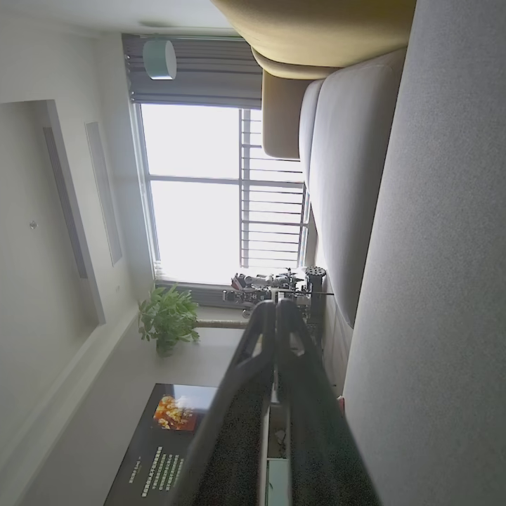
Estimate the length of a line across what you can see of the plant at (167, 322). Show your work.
Real size ≈ 69.7 cm
Edges: (166, 288), (169, 353)
Size in pixels = sqrt((169 - 166)^2 + (353 - 288)^2) = 65 px
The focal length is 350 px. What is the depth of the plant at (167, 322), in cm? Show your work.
Distance = focal length * real size / size in pixels = 350 * 69.7 / 65 = 375.3 cm
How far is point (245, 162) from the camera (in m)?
3.770
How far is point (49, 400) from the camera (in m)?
2.951
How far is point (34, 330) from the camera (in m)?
2.876
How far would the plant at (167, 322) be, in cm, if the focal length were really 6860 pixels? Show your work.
Distance = focal length * real size / size in pixels = 6860 * 69.7 / 65 = 7356.0 cm
